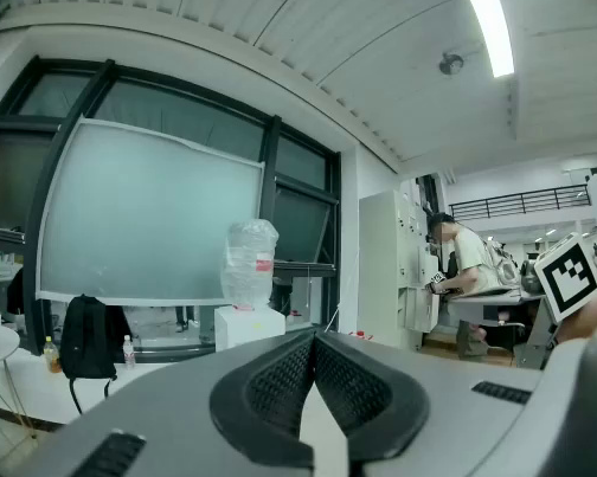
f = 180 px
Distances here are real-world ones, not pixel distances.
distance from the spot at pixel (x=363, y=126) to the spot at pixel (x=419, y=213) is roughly 1.333 meters
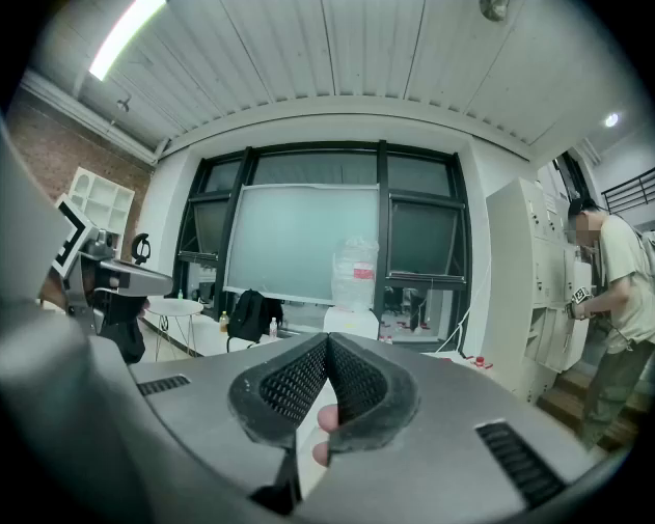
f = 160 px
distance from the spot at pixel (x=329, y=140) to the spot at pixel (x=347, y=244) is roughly 1.511 meters
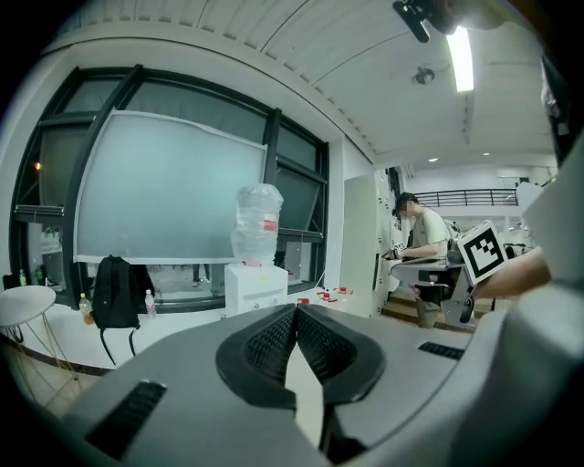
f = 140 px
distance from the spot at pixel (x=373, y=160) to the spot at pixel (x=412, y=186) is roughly 5.594 meters
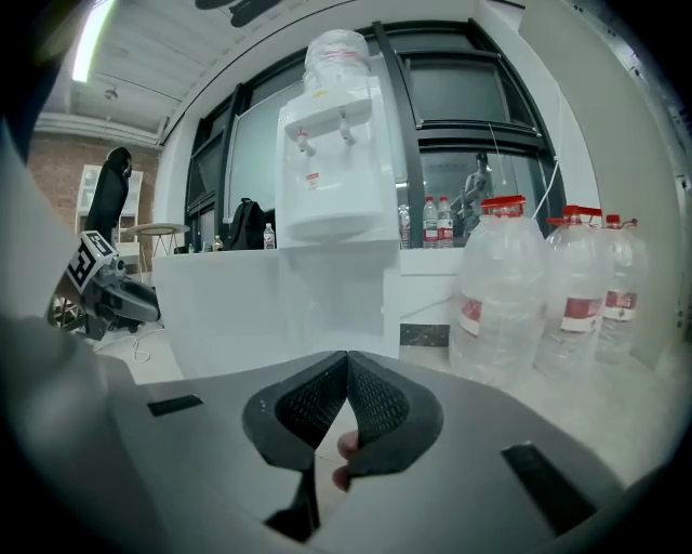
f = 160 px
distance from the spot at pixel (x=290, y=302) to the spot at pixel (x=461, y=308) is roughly 0.472 meters
